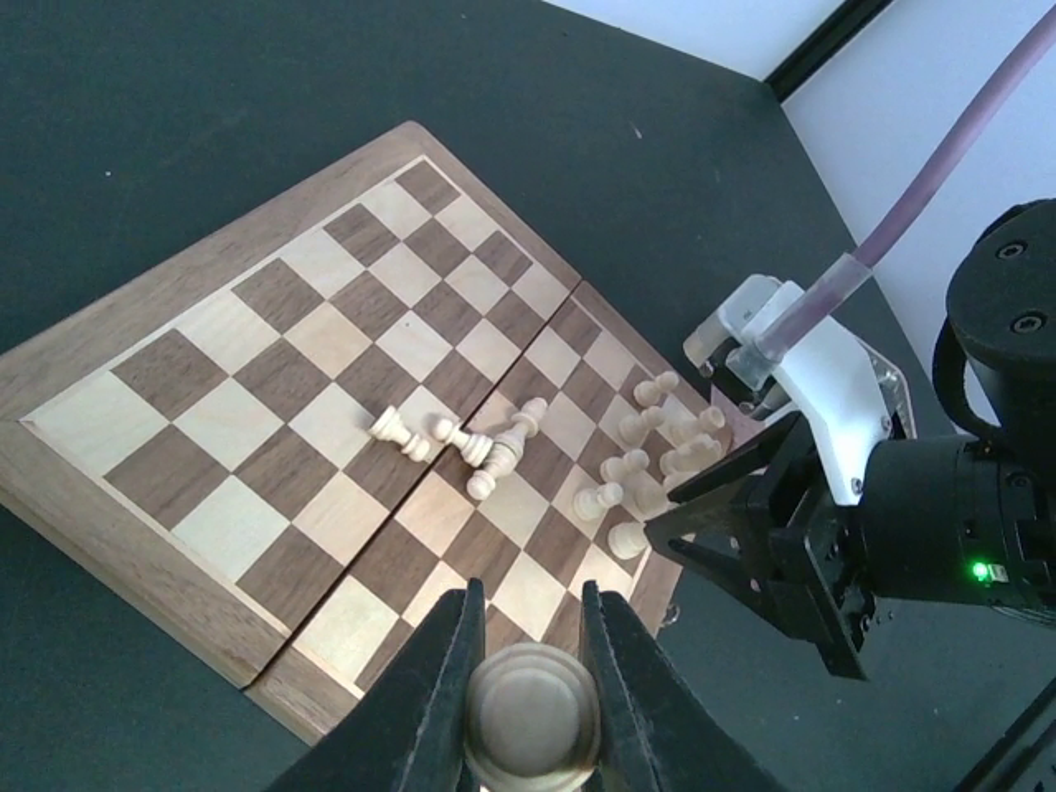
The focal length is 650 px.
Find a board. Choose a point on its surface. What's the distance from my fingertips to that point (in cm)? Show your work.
Where the fingertips would meet: at (535, 623), depth: about 9.6 cm
Board: at (192, 452), depth: about 24.7 cm
Ahead = object depth - fingertip depth = 24.7 - 9.6 = 15.1 cm
Right of the fingertips: about -13.1 cm
Down from the fingertips: about -1.3 cm
Total distance = sqrt(ahead^2 + right^2 + down^2) = sqrt(15.1^2 + (-13.1)^2 + (-1.3)^2) = 20.0 cm
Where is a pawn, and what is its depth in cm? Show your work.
Position in the image: (650, 391)
Edges: (635, 399), (679, 379)
Apparent size = sqrt((679 - 635)^2 + (399 - 379)^2) = 48 px
True size: about 2.9 cm
Distance = focal length * true size / apparent size = 650 * 2.9 / 48 = 39.3 cm
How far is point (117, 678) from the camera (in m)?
0.23
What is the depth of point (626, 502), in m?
0.35
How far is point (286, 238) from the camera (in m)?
0.31
